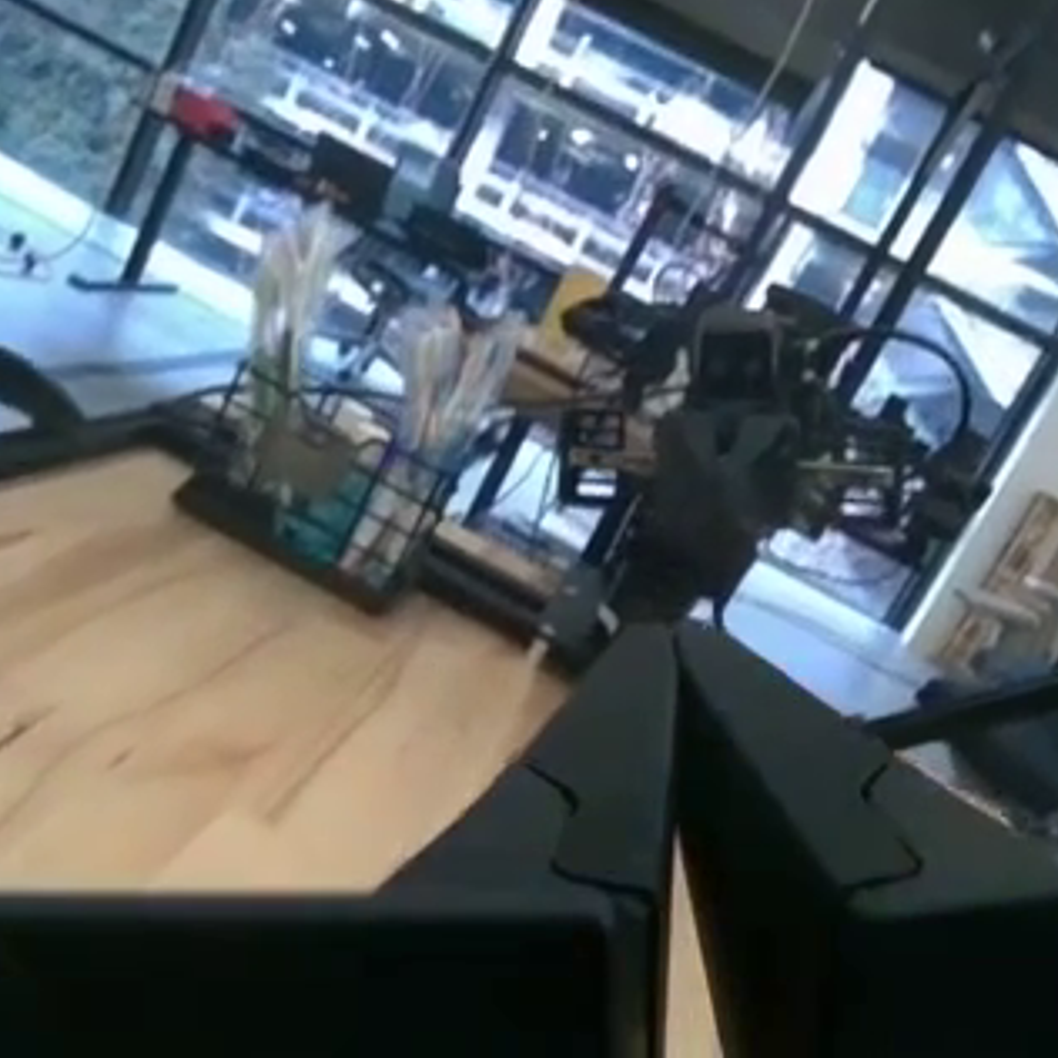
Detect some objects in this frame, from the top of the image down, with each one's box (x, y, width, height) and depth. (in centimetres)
black computer monitor: [308, 134, 87, 94]; 435.2 cm
black computer monitor: [405, 204, 94, 74]; 449.1 cm
black wire basket: [174, 365, 281, 248]; 64.9 cm

